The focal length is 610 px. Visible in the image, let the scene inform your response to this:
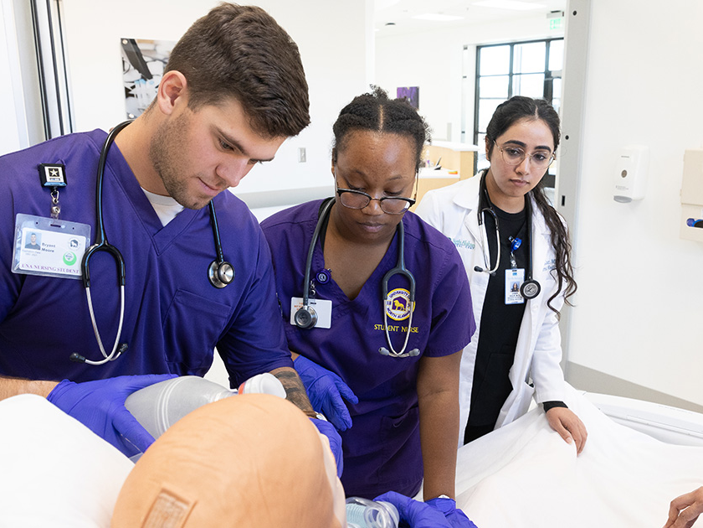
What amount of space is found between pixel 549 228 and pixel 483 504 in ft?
3.09

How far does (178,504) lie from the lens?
48 cm

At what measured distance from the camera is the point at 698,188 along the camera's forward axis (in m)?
2.59

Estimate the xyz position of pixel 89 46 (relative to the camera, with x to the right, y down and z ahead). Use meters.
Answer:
(-1.37, -1.14, 3.21)

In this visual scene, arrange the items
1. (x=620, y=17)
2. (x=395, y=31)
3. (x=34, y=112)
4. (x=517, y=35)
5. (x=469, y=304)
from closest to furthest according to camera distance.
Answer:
(x=469, y=304), (x=34, y=112), (x=620, y=17), (x=517, y=35), (x=395, y=31)

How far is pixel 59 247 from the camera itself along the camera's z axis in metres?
0.94

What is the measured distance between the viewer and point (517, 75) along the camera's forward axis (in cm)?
1076

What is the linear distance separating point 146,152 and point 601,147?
2.46m

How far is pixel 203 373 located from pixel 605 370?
2423 mm

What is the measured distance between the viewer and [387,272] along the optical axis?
1307 millimetres

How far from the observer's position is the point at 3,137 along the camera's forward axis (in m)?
1.52

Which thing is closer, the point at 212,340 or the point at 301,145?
the point at 212,340

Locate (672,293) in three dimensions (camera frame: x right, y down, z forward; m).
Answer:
(1.45, 0.13, 2.78)

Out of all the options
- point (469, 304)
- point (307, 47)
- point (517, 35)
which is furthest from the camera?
point (517, 35)

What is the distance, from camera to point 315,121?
4.08 meters

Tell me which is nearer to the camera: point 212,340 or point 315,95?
point 212,340

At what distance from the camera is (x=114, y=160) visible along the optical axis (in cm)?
105

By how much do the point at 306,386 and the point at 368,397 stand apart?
0.70 ft

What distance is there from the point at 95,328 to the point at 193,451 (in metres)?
0.55

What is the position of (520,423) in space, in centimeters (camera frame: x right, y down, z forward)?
(45, 43, 164)

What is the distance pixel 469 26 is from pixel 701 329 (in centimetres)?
973

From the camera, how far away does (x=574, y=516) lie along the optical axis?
125 centimetres

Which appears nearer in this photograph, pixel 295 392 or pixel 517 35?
pixel 295 392
